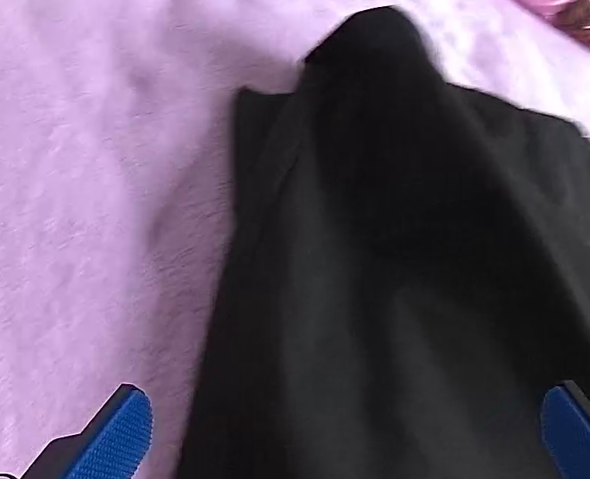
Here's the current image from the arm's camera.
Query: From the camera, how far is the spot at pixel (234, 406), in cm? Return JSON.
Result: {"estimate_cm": 16.7}
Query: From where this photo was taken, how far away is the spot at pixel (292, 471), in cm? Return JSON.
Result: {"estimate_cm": 14.8}
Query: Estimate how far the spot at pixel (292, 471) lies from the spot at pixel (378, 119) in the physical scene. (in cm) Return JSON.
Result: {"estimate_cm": 18.2}
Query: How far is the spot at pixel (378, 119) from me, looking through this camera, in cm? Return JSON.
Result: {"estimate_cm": 24.9}
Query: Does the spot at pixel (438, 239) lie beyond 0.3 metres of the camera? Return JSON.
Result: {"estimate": false}
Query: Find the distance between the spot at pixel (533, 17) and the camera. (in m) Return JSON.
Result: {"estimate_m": 0.616}
